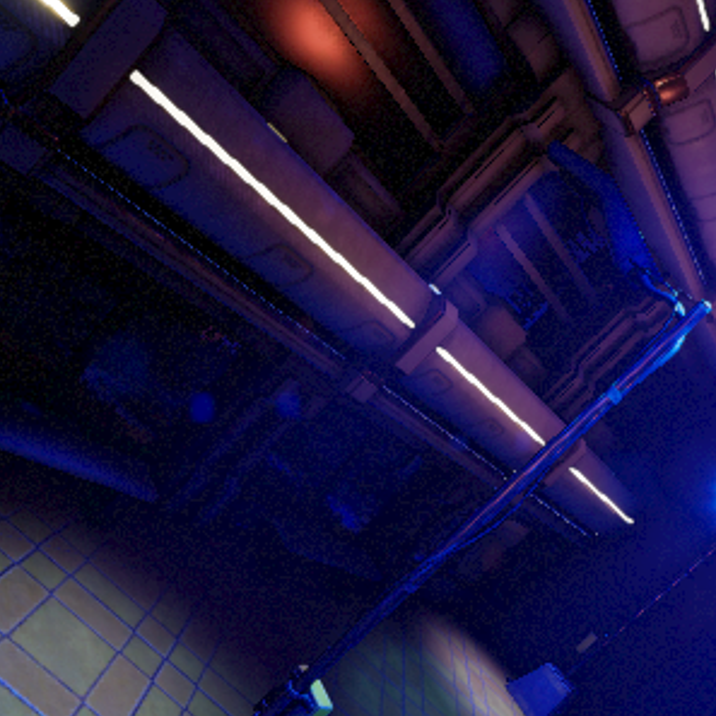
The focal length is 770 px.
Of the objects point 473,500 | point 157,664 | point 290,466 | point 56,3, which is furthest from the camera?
point 473,500

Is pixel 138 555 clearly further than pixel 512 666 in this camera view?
No

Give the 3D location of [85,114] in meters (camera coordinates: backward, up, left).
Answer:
(-6.22, 1.83, 2.08)

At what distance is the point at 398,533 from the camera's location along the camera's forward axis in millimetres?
13961

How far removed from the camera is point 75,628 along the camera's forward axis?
738cm

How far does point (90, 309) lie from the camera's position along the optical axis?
347 inches

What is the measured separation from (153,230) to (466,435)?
645 centimetres

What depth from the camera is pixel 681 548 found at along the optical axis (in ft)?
52.6

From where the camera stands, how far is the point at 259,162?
24.0ft

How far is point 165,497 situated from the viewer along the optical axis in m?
10.4

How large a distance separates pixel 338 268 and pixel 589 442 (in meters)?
8.92

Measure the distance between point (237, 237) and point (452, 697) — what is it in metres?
9.26

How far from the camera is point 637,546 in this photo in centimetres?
1655

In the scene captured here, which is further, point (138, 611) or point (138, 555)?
point (138, 555)

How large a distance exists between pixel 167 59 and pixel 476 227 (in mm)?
4911

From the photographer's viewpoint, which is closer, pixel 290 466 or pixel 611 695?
pixel 290 466

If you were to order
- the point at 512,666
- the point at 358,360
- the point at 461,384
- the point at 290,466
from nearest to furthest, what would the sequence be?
1. the point at 358,360
2. the point at 461,384
3. the point at 290,466
4. the point at 512,666

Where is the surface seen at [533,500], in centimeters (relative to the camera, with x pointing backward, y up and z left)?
(-1462, -280, -342)

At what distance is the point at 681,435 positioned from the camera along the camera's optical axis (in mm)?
17098

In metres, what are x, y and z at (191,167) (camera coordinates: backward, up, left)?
(-6.97, 1.62, 1.44)

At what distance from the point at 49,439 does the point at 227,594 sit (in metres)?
3.27

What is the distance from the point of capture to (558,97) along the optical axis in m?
9.55

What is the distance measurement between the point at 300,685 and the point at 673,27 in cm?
787
